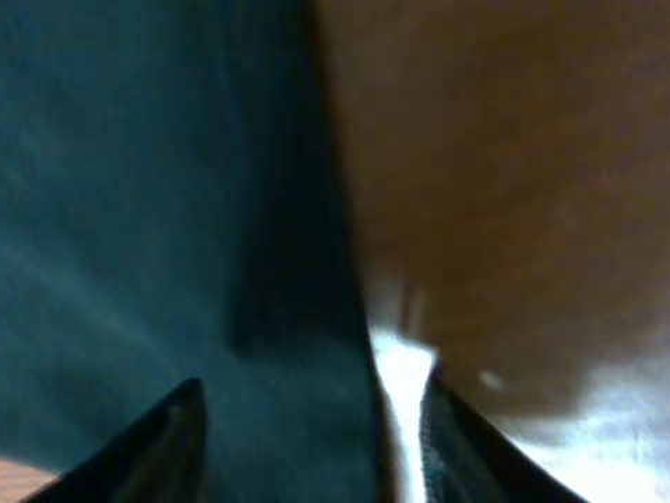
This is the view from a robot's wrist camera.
How far away along the pointing direction is the fabric at (110, 243) from the gripper fingertips? I need it in centimeters. Answer in JSON.
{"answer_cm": 3.0}
For a straight-on approach to the fabric at (110, 243), what lateral and vertical repositioning does the gripper need first? I need it in centimeters. Answer in JSON. Count right and up as positive.
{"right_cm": -5.1, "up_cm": 2.6}
